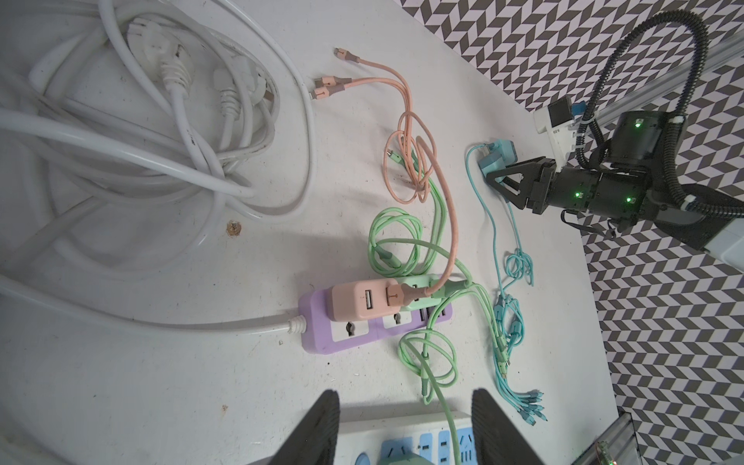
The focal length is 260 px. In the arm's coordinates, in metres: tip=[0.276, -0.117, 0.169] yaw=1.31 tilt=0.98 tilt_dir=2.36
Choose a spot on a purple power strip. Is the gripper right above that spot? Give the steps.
Purple power strip: at (319, 343)
Going straight down, the gripper lands at: (286, 377)
Gap right in the image ≈ 0.014 m
Gap up in the image ≈ 0.024 m
Image right, in the arm's axes = (cos(yaw), sin(yaw)) = (cos(1.31), sin(1.31)) = (0.258, 0.966)
Image up, in the arm's axes = (-sin(yaw), cos(yaw)) = (-0.966, 0.258)
Move = gap right * image right + gap up * image up = 0.014 * (0.258, 0.966) + 0.024 * (-0.966, 0.258) = (-0.020, 0.020) m
Goal = tip + move = (0.276, -0.117) + (-0.020, 0.020) = (0.256, -0.097) m
Distance to move = sqrt((-0.020)^2 + 0.020^2) = 0.028 m
Lined up (within 0.02 m)? 0.028 >= 0.02, so no
